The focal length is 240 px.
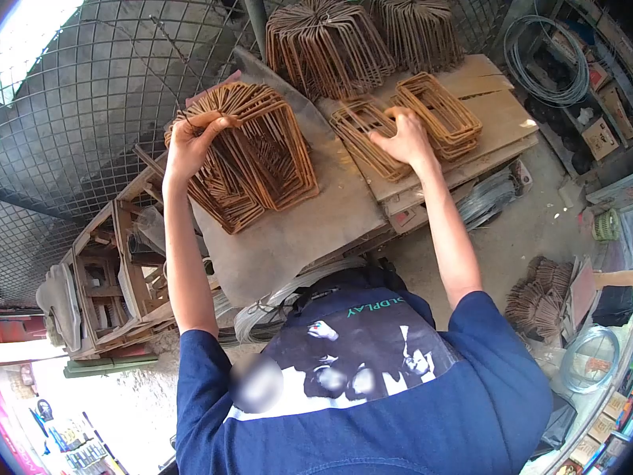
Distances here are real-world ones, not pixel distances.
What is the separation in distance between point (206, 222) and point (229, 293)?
0.572ft

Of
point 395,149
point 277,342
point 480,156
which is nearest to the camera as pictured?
point 277,342

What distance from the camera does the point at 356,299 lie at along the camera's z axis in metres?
0.385

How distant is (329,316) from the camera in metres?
0.364

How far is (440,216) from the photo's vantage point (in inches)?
14.07

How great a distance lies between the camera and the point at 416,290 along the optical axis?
4.503 ft

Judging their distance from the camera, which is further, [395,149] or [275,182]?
[275,182]

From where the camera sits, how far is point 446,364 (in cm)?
17.7

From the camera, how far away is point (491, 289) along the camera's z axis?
1.321m

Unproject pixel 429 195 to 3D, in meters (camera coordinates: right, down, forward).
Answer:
(0.184, -0.069, 0.364)

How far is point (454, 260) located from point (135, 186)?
1.163m

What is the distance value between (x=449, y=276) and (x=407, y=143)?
0.233 meters

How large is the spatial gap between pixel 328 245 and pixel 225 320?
1.389m

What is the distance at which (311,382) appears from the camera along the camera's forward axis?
0.223 meters

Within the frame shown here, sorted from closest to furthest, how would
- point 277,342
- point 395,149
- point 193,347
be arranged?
point 193,347 < point 277,342 < point 395,149

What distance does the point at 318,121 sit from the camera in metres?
0.513

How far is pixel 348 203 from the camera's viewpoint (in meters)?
0.468

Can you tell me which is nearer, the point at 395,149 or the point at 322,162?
the point at 395,149

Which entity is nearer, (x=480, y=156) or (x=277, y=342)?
(x=277, y=342)

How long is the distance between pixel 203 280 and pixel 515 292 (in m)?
1.808

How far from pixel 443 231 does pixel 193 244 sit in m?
0.392

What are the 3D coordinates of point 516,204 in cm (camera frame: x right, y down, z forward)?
(154.0, -24.9, 138.6)

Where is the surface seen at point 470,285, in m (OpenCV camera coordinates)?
(0.251, 0.077, 0.334)
